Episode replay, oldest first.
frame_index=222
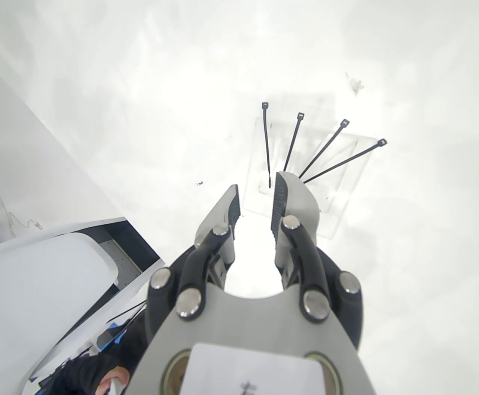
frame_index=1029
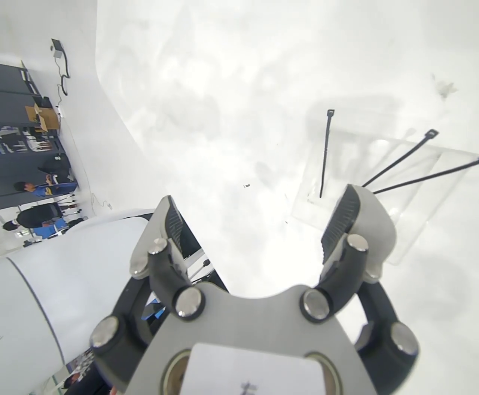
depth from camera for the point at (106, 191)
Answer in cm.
About 301.8 centimeters.
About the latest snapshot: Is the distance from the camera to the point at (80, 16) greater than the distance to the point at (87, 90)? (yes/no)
no
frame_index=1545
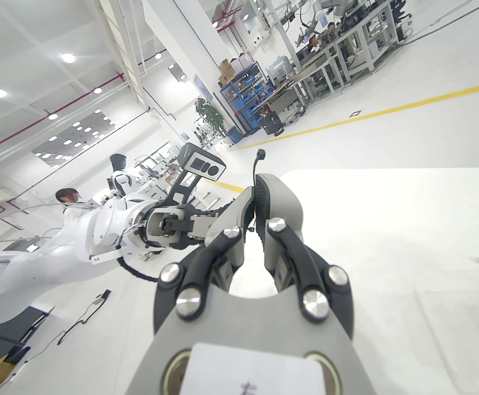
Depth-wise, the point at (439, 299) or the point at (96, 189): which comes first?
The point at (439, 299) is nearer.
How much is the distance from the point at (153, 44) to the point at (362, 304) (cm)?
It comes to 776.0 centimeters.
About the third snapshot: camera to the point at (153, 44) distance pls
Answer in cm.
Depth: 539.5 centimeters.
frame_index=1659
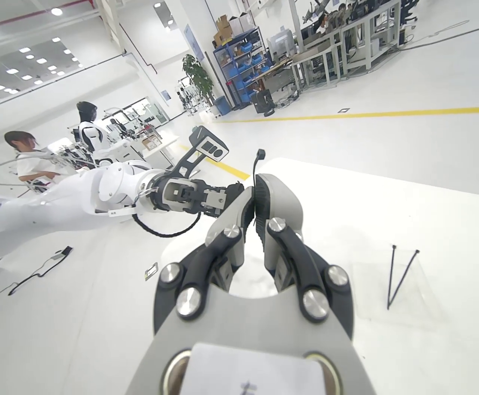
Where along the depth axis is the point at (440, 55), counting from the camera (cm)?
Estimated at 233.4 centimeters.
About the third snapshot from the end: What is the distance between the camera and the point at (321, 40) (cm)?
I'd estimate 15.3 centimeters.
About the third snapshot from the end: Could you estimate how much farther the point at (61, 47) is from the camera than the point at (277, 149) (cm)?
Just about 205.0 centimeters.
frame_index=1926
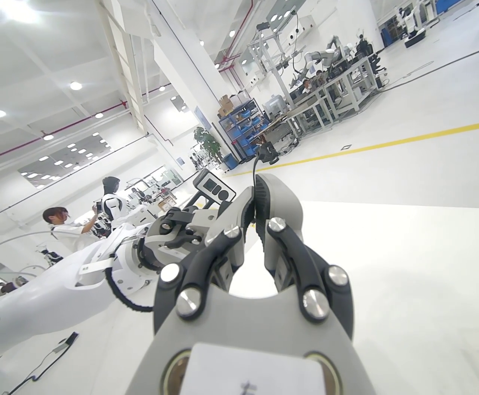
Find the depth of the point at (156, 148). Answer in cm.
Close to 641.0 centimeters.
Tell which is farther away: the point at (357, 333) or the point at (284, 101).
It would be the point at (284, 101).
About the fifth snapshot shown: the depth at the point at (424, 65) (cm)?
Roughly 319.9 centimeters.
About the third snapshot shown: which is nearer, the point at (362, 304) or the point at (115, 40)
Going with the point at (362, 304).
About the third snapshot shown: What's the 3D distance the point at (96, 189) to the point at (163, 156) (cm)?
247.8 centimeters or so.
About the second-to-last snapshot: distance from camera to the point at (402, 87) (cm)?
213.3 centimeters or so.
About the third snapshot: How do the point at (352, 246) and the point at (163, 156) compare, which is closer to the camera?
The point at (352, 246).
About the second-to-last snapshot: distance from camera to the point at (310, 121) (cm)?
Looks like 253.4 centimeters.
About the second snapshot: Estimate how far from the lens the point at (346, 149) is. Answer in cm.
Looks like 16.5 centimeters.
